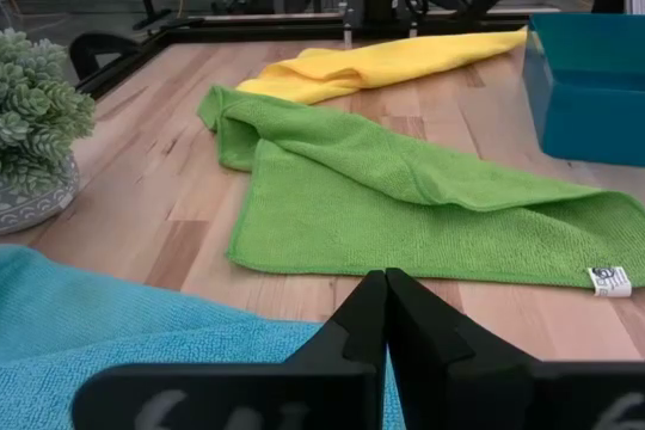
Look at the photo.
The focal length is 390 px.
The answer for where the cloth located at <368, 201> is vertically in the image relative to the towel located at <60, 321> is up.
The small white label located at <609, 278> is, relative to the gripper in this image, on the right.
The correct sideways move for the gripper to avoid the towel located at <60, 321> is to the right.
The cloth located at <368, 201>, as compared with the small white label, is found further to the left in the image.
